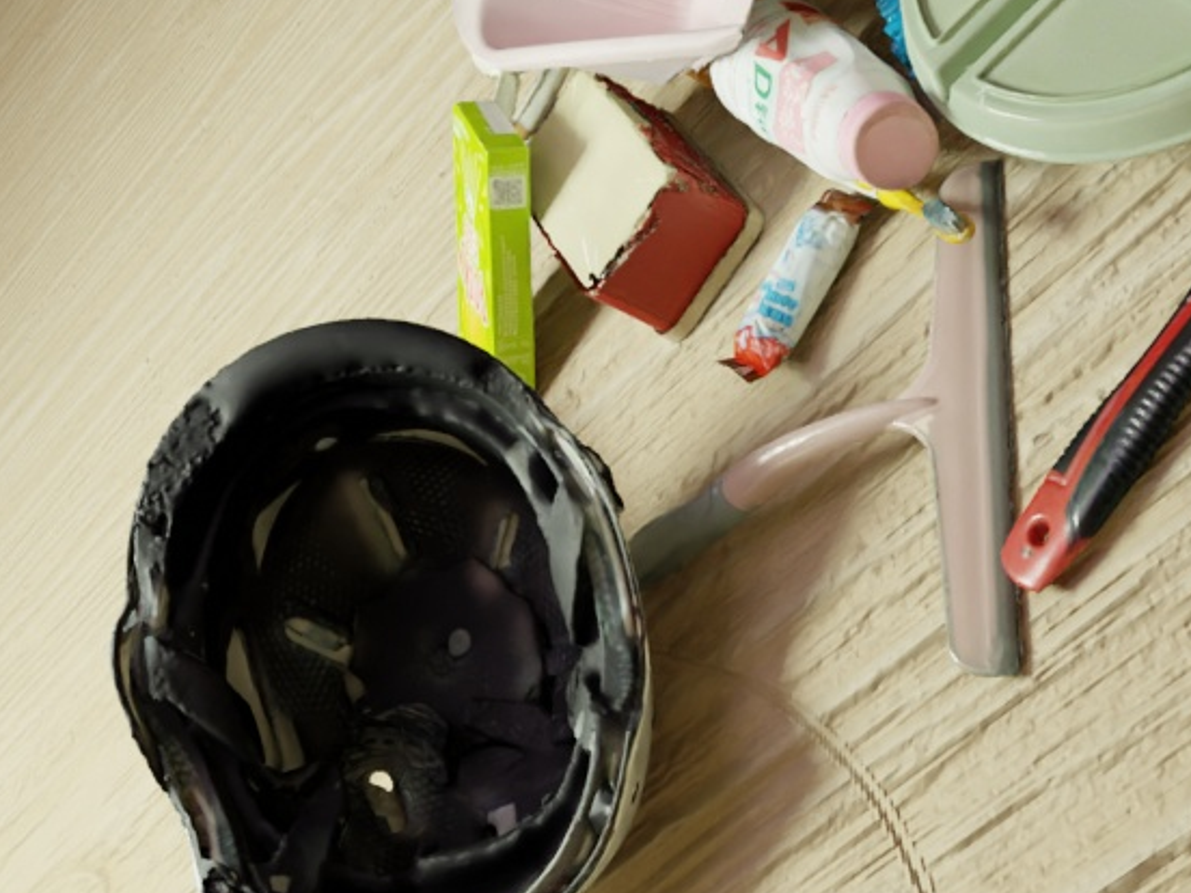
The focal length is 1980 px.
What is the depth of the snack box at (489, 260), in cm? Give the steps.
Edge pixels: (489, 104), (498, 360)
Physical span ≈ 14.4 cm
Span in pixels = √((498 - 489)² + (360 - 104)²) = 256 px
Distance from the camera = focal length × physical span / span in pixels = 1980 × 14.4 / 256 = 111.4 cm
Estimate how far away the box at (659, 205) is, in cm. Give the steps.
Edge pixels: (529, 136), (731, 275)
Physical span ≈ 13.1 cm
Span in pixels = √((731 - 529)² + (275 - 136)²) = 245 px
Distance from the camera = focal length × physical span / span in pixels = 1980 × 13.1 / 245 = 105.9 cm
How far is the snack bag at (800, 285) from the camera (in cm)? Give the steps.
Edge pixels: (853, 193), (743, 380)
Physical span ≈ 10.2 cm
Span in pixels = √((853 - 743)² + (380 - 193)²) = 217 px
Distance from the camera = focal length × physical span / span in pixels = 1980 × 10.2 / 217 = 93.1 cm
